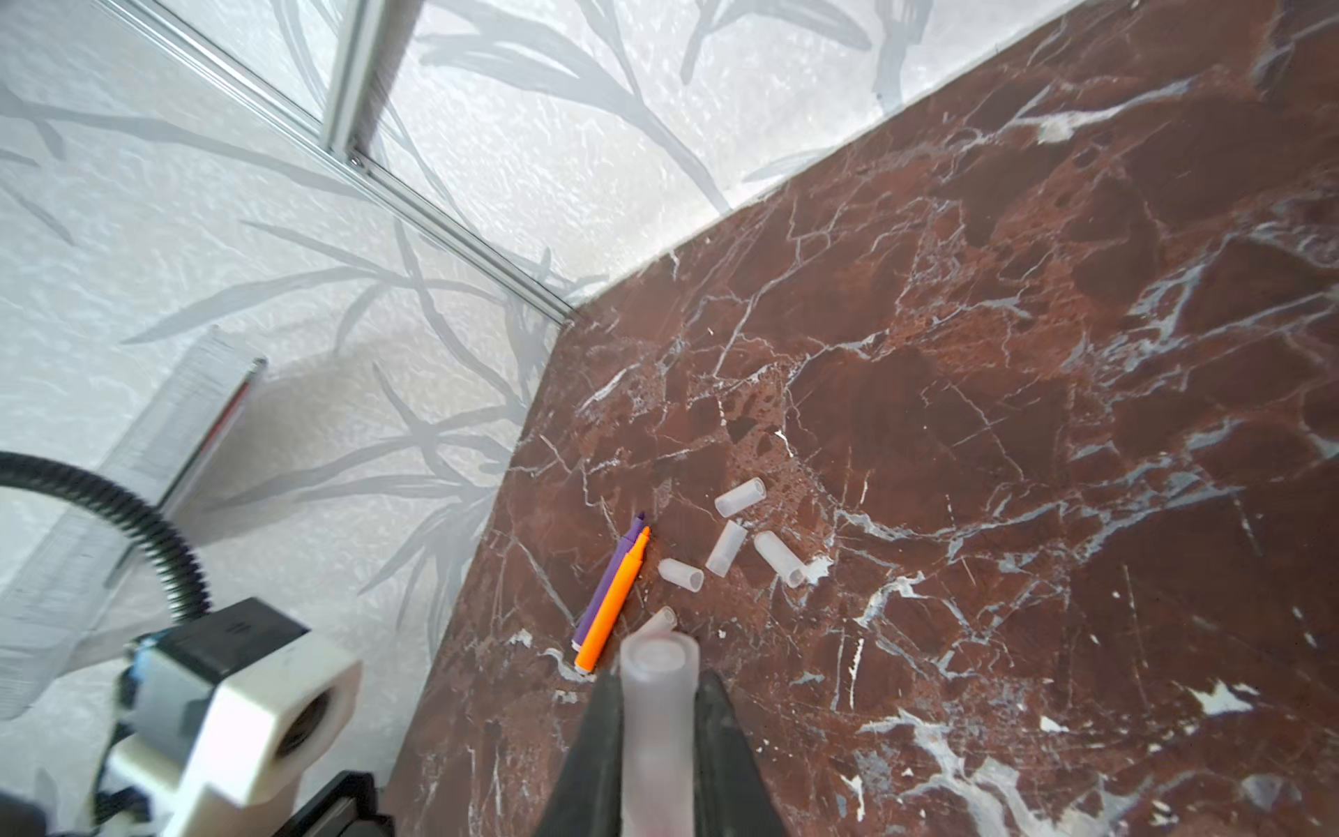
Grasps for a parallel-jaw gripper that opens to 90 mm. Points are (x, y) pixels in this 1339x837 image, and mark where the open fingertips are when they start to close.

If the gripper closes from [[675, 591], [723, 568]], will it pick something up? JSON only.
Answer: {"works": false, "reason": "slips"}

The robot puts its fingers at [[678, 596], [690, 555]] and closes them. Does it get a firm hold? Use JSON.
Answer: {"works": true}

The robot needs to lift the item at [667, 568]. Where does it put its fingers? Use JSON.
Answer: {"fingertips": [[676, 600], [692, 551]]}

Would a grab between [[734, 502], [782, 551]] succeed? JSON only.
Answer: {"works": false, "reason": "slips"}

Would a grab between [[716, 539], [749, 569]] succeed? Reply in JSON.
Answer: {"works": true}

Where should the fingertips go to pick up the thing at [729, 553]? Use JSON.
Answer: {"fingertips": [[710, 529], [755, 580]]}

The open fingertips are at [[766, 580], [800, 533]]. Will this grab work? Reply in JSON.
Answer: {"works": true}

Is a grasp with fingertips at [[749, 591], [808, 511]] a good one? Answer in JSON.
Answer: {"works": true}

